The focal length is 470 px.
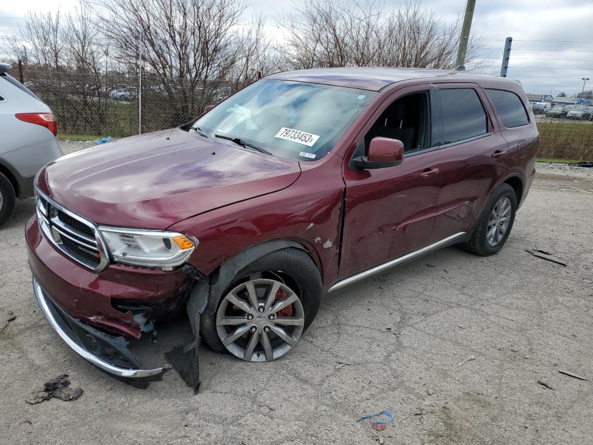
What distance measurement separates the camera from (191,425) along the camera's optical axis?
245 cm

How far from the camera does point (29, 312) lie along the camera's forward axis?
3.37m

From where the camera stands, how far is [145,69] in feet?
40.5

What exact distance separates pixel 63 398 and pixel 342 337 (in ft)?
5.94

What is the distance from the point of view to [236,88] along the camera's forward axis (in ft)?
41.7

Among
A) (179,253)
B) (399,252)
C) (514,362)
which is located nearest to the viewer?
(179,253)

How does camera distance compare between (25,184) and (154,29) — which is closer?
(25,184)

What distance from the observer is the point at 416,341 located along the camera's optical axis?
340 centimetres

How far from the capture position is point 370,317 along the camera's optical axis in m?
3.69

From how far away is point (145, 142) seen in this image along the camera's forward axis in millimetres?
3520

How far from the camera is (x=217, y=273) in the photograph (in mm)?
2596

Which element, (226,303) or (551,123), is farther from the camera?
(551,123)

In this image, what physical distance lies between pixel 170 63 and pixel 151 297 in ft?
37.8

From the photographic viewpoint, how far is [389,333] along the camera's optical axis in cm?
348

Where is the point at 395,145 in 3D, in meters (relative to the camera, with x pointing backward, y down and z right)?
(-3.10, -0.51, 0.66)

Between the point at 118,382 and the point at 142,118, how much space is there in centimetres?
998

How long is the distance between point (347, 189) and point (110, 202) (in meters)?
1.47

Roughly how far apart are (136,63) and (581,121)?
40.2 feet

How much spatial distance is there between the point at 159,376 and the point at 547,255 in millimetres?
4559

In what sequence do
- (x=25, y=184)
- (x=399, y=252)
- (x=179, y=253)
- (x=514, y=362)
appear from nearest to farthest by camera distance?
1. (x=179, y=253)
2. (x=514, y=362)
3. (x=399, y=252)
4. (x=25, y=184)

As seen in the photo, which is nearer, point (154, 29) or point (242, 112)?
point (242, 112)

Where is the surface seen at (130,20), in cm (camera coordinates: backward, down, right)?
(-1268, -550, -452)

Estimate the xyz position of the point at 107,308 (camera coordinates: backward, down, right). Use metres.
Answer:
(-2.45, 0.45, -0.99)
